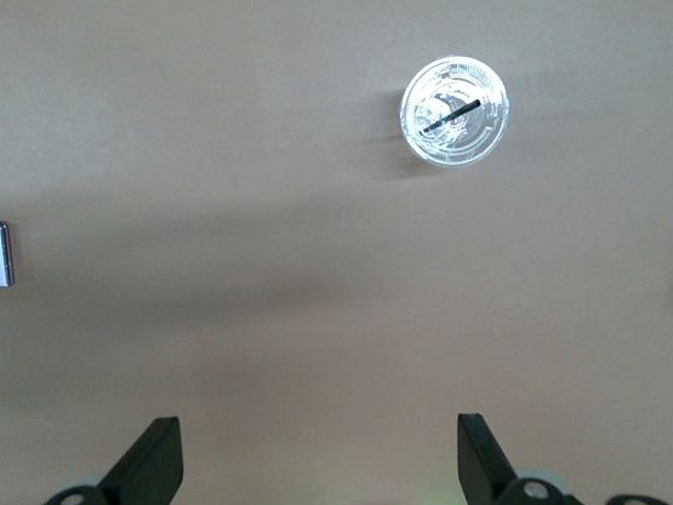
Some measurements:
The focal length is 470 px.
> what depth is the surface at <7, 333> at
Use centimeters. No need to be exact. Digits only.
66
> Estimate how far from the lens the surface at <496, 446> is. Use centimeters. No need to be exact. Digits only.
12
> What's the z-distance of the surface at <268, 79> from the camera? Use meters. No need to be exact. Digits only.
0.55
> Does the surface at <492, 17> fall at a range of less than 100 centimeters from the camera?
yes
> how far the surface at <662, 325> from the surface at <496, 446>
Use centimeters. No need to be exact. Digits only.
61
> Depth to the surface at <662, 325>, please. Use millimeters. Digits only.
596
